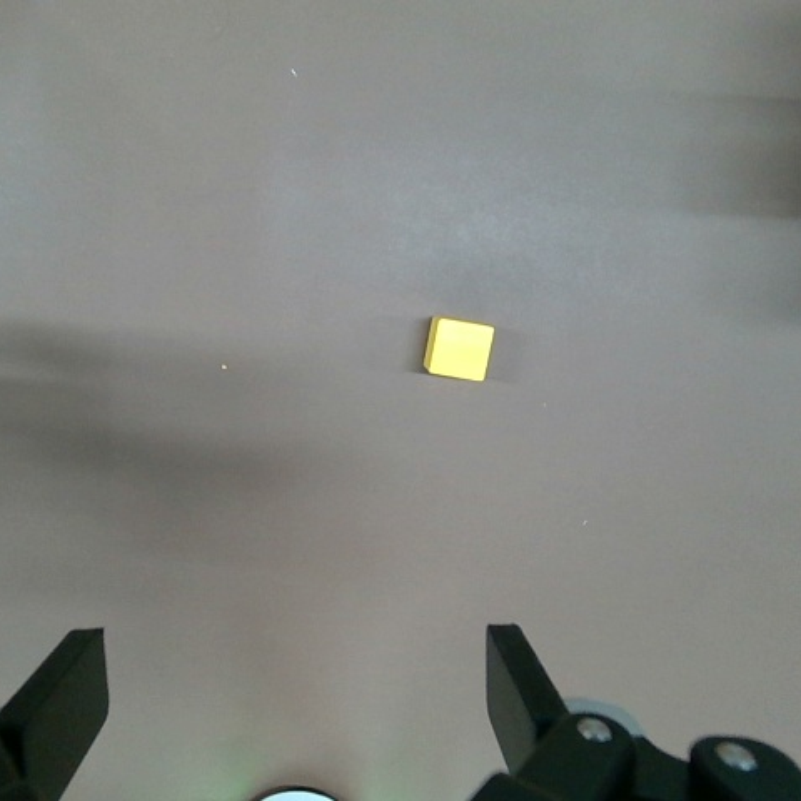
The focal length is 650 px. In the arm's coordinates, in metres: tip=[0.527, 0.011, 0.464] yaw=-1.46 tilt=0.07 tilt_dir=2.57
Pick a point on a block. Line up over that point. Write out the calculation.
Block: pixel (461, 349)
Spot straight below the gripper: (346, 380)
Gap right in the picture ≈ 0.104 m
Gap up in the picture ≈ 0.033 m
Picture right, in the arm's axes = (cos(yaw), sin(yaw)) = (cos(-1.46), sin(-1.46)) = (0.111, -0.994)
Picture up, in the arm's axes = (-sin(yaw), cos(yaw)) = (0.994, 0.111)
Move = gap right * picture right + gap up * picture up = 0.104 * (0.111, -0.994) + 0.033 * (0.994, 0.111) = (0.044, -0.100) m
Goal = tip + move = (0.527, 0.011) + (0.044, -0.100) = (0.571, -0.089) m
Length of the move = sqrt(0.044^2 + (-0.100)^2) = 0.109 m
Already lined up (within 0.02 m)? 0.109 >= 0.02, so no
